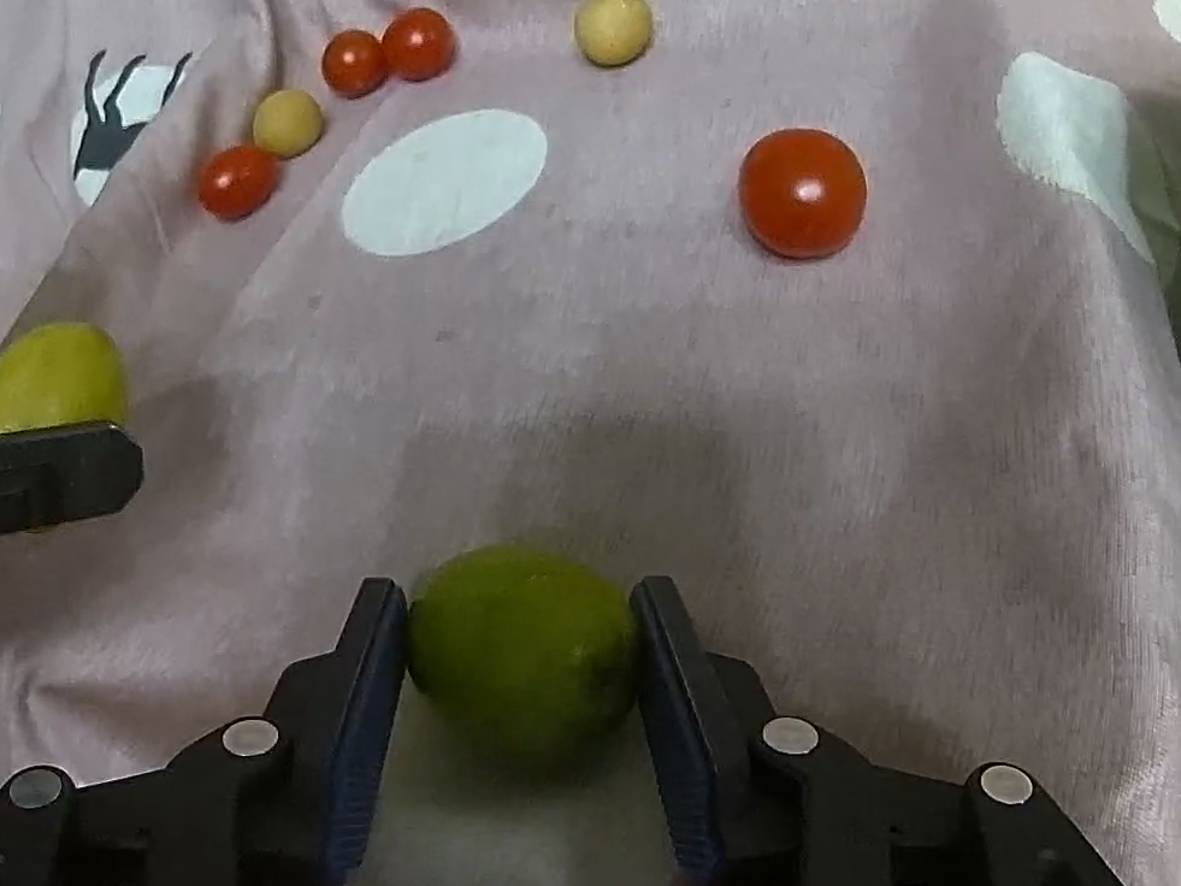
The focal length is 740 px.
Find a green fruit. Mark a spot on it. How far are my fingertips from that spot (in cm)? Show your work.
Where the fingertips would meet: pixel (522, 609), depth ≈ 12.9 cm
Green fruit: pixel (518, 637), depth ≈ 10.0 cm
Forward = object depth - fingertip depth = 10.0 - 12.9 = -2.9 cm
Right of the fingertips ≈ -0.1 cm
Down from the fingertips ≈ -0.4 cm
Distance = sqrt(forward^2 + right^2 + down^2) = sqrt((-2.9)^2 + (-0.1)^2 + (-0.4)^2) = 2.9 cm
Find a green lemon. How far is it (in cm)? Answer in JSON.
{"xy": [63, 371], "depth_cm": 12.6}
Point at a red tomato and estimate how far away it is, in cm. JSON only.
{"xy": [805, 192], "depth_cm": 14.8}
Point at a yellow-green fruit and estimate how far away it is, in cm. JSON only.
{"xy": [290, 122], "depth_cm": 25.3}
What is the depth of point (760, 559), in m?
0.125
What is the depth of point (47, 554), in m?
0.155
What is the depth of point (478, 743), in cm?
10.0
